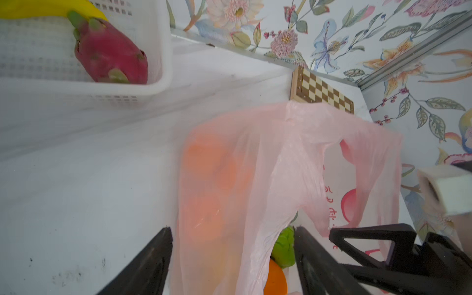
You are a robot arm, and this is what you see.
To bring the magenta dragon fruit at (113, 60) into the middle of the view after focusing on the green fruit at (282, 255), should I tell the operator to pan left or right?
left
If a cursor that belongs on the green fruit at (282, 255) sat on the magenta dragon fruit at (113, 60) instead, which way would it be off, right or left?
left
